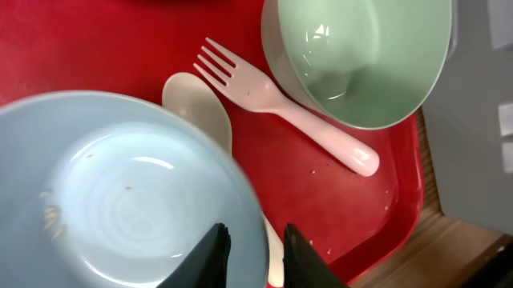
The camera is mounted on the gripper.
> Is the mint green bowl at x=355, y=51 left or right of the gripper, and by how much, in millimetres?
right 71 mm
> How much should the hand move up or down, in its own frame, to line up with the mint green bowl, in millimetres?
up 51 mm
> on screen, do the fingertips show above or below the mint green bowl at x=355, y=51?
below
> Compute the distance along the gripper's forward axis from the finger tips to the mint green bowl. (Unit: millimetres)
124 mm
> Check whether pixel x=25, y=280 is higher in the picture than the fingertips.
no
